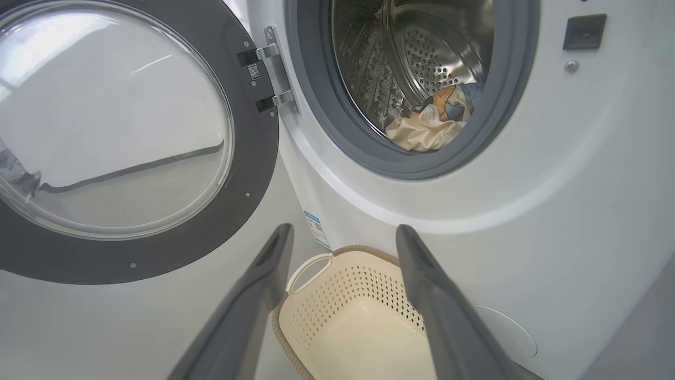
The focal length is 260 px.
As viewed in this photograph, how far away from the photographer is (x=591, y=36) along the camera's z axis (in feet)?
0.551

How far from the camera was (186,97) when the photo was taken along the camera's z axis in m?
0.392

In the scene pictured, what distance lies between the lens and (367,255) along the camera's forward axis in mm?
517

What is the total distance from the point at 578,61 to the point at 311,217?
56.7cm

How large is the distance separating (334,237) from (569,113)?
49.8 centimetres

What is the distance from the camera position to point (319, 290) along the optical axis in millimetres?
524

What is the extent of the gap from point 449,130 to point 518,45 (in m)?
0.166

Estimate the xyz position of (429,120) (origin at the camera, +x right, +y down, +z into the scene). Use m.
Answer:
(0.146, -0.138, 0.397)

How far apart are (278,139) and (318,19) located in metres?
0.203

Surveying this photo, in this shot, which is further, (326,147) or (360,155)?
(326,147)

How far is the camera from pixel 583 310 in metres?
0.263

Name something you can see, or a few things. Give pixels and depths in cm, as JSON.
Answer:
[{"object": "hinge", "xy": [277, 71], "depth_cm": 44.2}, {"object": "steel drum", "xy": [421, 53], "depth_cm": 62.0}]

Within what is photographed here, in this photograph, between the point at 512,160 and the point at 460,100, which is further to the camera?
the point at 460,100

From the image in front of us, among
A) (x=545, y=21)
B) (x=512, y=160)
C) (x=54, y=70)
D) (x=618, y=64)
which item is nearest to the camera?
(x=618, y=64)

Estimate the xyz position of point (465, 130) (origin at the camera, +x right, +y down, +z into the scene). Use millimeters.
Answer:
(140, -85, 274)

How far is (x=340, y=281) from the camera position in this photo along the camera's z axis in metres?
0.552

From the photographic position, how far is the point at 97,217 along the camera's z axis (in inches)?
14.93

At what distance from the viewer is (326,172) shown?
20.15 inches
